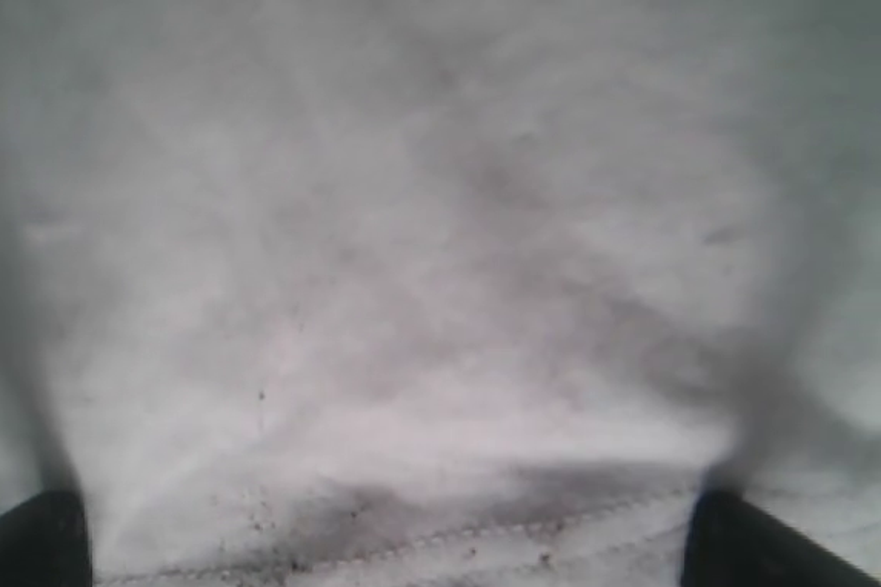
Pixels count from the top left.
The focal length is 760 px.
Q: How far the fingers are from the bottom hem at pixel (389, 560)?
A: About 0.4 cm from the bottom hem at pixel (389, 560).
